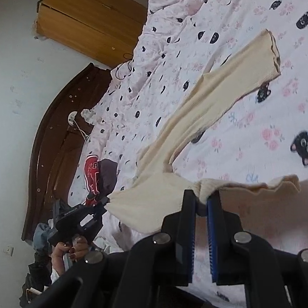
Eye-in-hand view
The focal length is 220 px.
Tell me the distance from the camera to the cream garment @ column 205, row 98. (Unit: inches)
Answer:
About 15.9 inches.
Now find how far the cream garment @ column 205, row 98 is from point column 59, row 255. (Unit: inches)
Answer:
About 18.3 inches.
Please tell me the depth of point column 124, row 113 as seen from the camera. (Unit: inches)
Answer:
About 51.0 inches.
